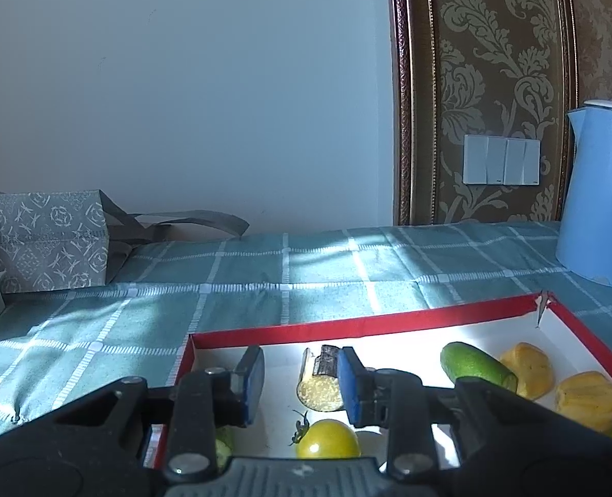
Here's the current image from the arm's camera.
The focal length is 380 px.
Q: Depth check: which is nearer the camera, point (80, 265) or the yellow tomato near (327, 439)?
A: yellow tomato near (327, 439)
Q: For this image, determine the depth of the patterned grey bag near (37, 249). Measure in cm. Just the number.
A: 39.9
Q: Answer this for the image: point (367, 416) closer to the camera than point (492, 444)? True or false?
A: false
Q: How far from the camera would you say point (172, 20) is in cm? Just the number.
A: 57.6
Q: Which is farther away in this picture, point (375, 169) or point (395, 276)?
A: point (375, 169)
